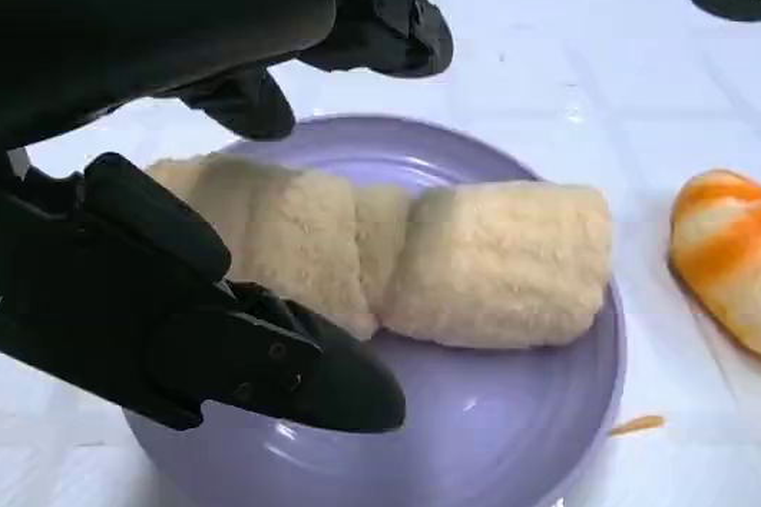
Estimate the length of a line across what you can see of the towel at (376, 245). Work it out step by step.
Real size ≈ 5.6 cm
Edge pixels: (368, 336), (382, 185)
Size in pixels = √((382 - 368)² + (336 - 185)²) = 152 px
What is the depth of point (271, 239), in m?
0.20
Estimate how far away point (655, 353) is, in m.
0.22
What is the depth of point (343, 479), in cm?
18.9
